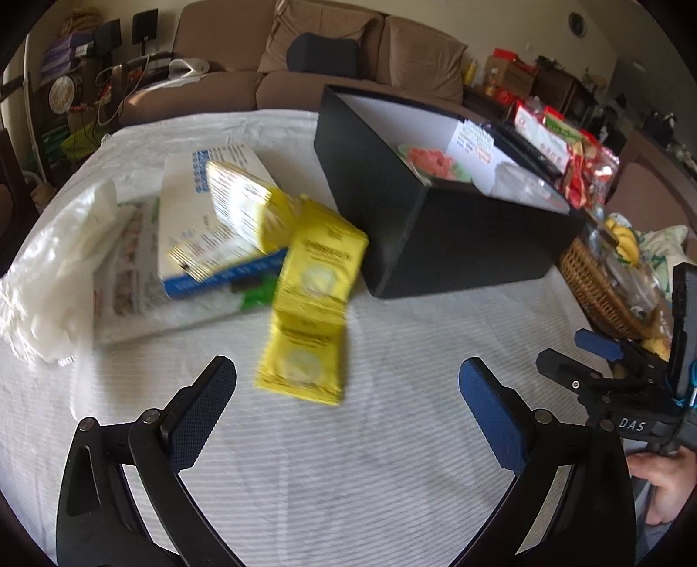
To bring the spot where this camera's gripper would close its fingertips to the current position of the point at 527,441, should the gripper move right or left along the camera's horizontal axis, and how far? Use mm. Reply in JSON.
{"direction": "right", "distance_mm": 51}

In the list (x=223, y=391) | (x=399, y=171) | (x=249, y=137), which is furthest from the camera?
(x=249, y=137)

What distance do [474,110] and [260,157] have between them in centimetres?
154.9

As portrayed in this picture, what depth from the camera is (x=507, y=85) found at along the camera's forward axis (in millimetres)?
1343

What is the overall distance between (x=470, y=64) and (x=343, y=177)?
2006mm

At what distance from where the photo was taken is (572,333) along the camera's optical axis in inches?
10.49

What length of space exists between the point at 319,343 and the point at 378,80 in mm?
1581

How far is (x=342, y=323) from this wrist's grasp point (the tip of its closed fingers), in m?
0.085

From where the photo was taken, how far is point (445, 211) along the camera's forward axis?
16.9cm

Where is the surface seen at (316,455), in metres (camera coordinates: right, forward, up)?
(-0.019, 0.149, -0.111)

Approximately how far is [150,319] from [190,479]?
0.125m

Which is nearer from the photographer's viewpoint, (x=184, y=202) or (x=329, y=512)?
(x=329, y=512)

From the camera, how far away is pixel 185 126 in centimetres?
41.0

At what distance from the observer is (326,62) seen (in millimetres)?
972

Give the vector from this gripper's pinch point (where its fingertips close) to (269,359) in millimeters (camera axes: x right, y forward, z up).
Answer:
(-52, 46, -18)

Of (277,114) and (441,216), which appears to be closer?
(441,216)

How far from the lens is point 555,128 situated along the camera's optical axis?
436 mm

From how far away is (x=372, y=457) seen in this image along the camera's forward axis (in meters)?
0.154

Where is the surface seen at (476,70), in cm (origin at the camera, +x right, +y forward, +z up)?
(95.8, 135.8, 156.0)

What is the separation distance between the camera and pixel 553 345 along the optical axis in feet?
0.809

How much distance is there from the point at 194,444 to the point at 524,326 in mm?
315

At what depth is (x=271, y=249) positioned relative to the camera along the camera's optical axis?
19.4cm

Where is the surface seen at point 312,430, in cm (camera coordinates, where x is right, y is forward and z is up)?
(-2.2, 16.0, -9.7)

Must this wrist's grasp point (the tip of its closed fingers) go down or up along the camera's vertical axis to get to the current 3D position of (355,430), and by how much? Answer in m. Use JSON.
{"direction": "down", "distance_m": 0.065}

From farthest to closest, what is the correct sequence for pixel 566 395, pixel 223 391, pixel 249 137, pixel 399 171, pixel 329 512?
1. pixel 249 137
2. pixel 566 395
3. pixel 399 171
4. pixel 329 512
5. pixel 223 391

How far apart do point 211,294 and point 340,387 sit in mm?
124
